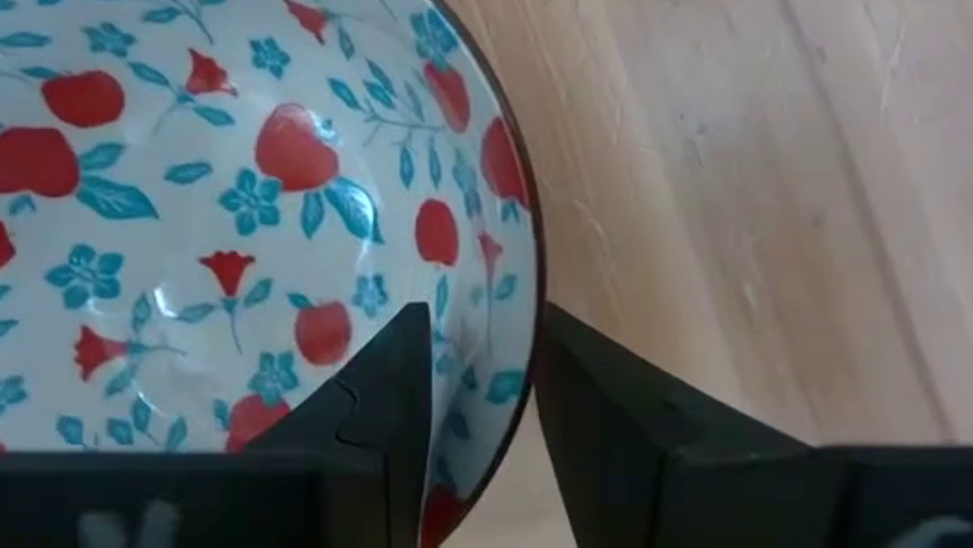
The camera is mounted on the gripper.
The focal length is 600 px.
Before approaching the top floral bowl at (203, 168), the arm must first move 6.1 cm to the left and 1.9 cm up.
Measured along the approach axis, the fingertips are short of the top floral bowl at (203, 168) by 3.8 cm.
